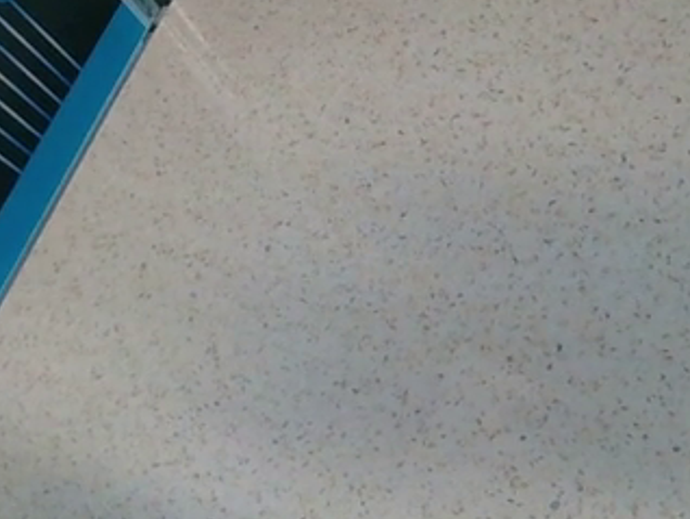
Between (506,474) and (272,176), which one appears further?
(272,176)

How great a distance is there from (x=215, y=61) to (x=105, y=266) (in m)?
0.188

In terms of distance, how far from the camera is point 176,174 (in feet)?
2.116

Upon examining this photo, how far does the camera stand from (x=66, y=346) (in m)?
0.606

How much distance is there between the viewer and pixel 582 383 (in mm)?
432

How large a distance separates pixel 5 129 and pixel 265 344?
35.2 centimetres

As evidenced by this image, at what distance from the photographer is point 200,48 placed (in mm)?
708

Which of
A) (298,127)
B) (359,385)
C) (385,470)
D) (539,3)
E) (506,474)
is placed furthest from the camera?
(298,127)

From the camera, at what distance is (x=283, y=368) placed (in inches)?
20.31

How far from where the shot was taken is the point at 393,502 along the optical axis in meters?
0.442

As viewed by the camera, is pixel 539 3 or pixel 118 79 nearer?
pixel 539 3

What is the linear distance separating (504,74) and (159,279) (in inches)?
10.63

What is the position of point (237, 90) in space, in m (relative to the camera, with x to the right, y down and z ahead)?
(-0.082, -0.127, 0.663)

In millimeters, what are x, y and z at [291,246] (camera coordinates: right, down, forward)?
(-35, -8, 561)

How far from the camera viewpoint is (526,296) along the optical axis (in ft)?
1.545

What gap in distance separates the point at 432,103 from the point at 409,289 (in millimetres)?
138

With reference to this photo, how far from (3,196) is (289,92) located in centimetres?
28.3

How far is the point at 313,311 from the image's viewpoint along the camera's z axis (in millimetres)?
528

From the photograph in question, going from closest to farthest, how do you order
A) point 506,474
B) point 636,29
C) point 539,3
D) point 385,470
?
point 506,474, point 385,470, point 636,29, point 539,3

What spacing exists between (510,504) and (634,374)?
0.090 meters

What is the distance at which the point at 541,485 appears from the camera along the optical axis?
41.4 centimetres

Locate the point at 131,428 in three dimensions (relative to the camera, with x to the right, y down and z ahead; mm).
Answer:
(-139, 110, 542)

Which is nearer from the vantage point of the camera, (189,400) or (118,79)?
(189,400)
